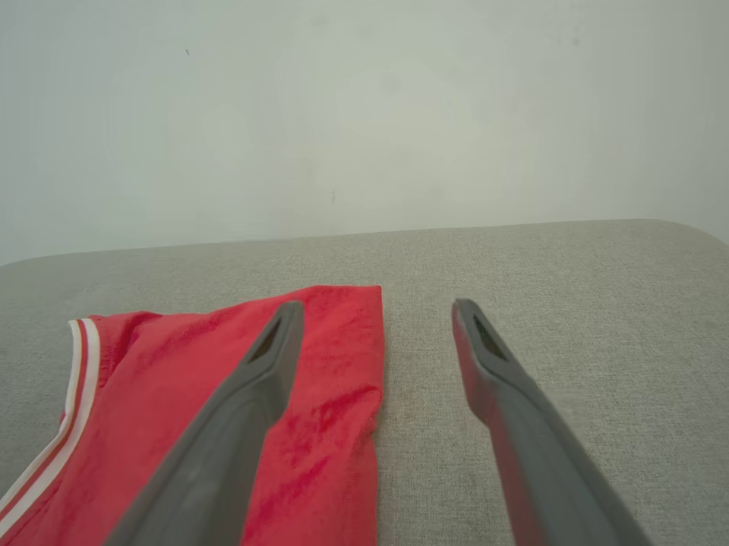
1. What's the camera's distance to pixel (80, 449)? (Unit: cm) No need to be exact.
About 21 centimetres.
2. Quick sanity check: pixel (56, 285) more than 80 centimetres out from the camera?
No
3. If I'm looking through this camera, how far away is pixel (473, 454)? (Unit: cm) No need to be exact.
Roughly 20 centimetres from the viewpoint.
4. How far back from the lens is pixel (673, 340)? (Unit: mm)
Approximately 247 millimetres.
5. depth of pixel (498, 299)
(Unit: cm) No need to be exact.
Somewhere near 31 centimetres.
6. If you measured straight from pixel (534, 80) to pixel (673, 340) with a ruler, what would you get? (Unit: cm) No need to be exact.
roughly 45 centimetres
